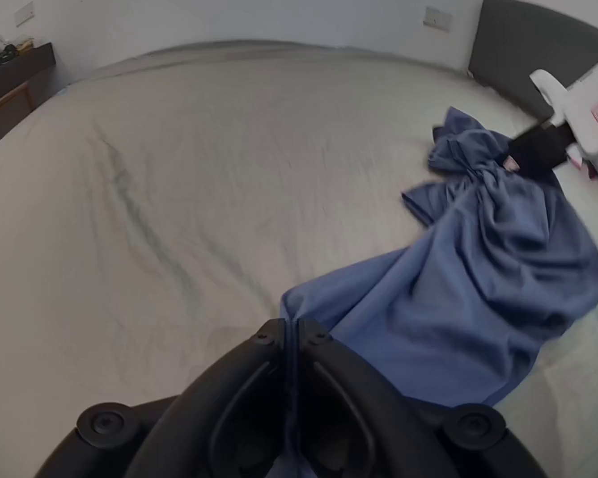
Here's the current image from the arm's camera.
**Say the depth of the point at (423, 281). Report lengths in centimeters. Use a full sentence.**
Seen from the camera, the point at (423, 281) lies at a depth of 18.8 cm.

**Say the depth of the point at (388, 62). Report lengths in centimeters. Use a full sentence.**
Seen from the camera, the point at (388, 62) lies at a depth of 79.6 cm.

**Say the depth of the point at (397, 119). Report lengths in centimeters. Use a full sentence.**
Seen from the camera, the point at (397, 119) lies at a depth of 41.7 cm.

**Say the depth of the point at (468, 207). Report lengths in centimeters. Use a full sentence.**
Seen from the camera, the point at (468, 207) lies at a depth of 23.8 cm.

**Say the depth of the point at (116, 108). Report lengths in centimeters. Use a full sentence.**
Seen from the camera, the point at (116, 108) lies at a depth of 41.9 cm.

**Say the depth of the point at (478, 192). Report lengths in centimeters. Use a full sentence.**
Seen from the camera, the point at (478, 192) lies at a depth of 25.2 cm.

